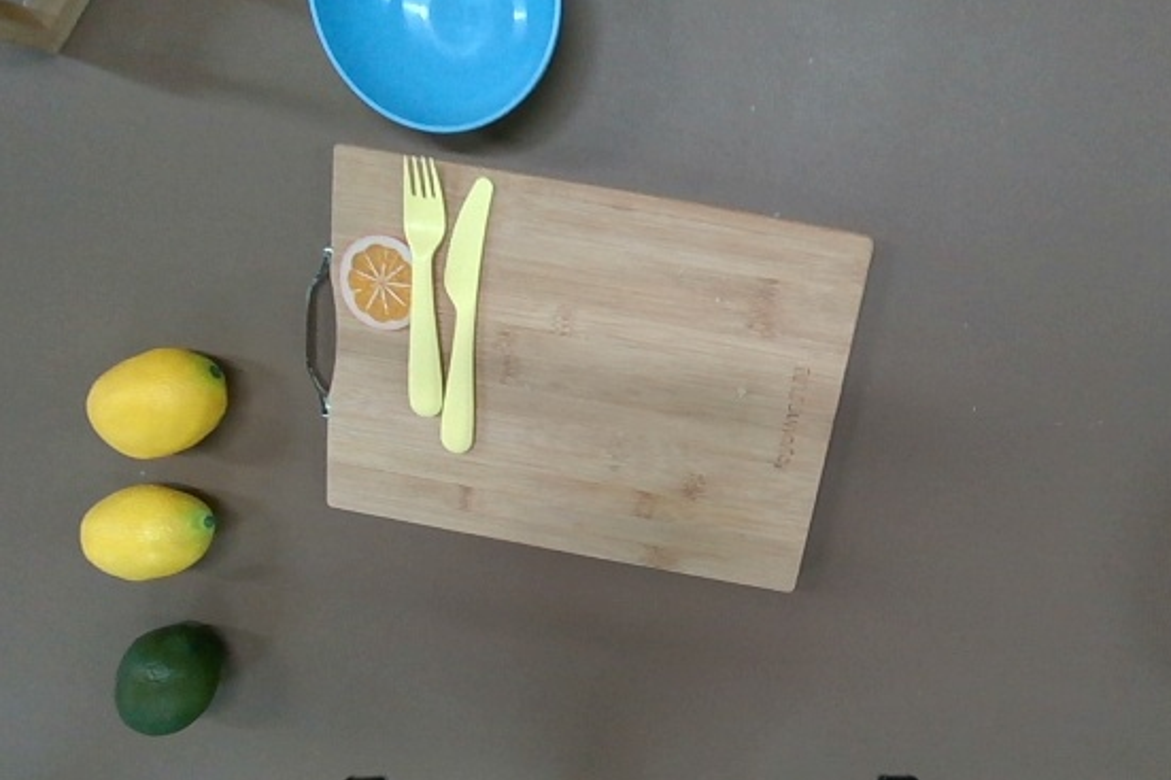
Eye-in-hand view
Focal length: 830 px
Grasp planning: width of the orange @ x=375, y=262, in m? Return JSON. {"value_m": 0.047}
